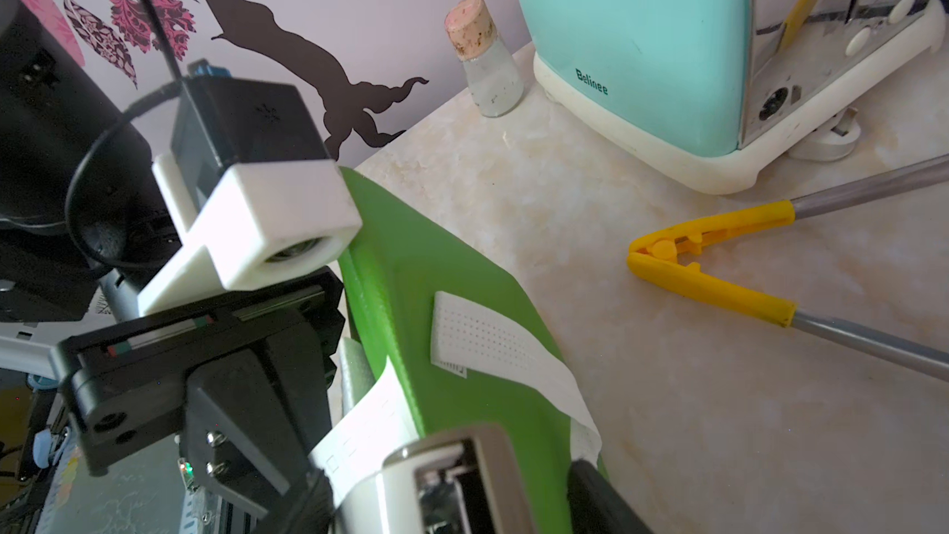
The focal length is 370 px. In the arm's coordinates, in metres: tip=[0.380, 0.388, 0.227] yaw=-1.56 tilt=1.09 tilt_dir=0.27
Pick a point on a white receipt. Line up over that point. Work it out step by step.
White receipt: pixel (367, 420)
Spot straight below the gripper: (583, 516)
Offset right in the image: about -0.015 m
Offset up in the image: about 0.014 m
Image right, in the arm's axes = (cos(yaw), sin(yaw)) = (cos(-1.56), sin(-1.56)) = (0.011, -1.000)
Image up, in the arm's axes = (-sin(yaw), cos(yaw)) = (1.000, 0.011)
Move = offset right * image right + offset up * image up = -0.015 * (0.011, -1.000) + 0.014 * (1.000, 0.011) = (0.014, 0.015) m
Goal = tip + move = (0.380, 0.388) + (0.014, 0.015) = (0.394, 0.403) m
Distance to move = sqrt(0.014^2 + 0.015^2) = 0.021 m
Lined up to begin with (within 0.02 m)? 0.021 >= 0.02, so no
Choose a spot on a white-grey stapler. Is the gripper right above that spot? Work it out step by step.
White-grey stapler: pixel (447, 530)
Spot straight below the gripper: (583, 516)
Offset right in the image: about 0.015 m, ignoring height (the point only appears left of the landing spot because of the viewpoint)
Offset up in the image: about -0.008 m
Image right, in the arm's axes = (cos(yaw), sin(yaw)) = (cos(-1.56), sin(-1.56)) = (0.011, -1.000)
Image up, in the arm's axes = (-sin(yaw), cos(yaw)) = (1.000, 0.011)
Move = offset right * image right + offset up * image up = 0.015 * (0.011, -1.000) + (-0.008) * (1.000, 0.011) = (-0.008, -0.015) m
Goal = tip + move = (0.380, 0.388) + (-0.008, -0.015) = (0.372, 0.373) m
Distance to move = sqrt((-0.008)^2 + (-0.015)^2) = 0.017 m
Lined up (within 0.02 m)? 0.017 < 0.02, so yes
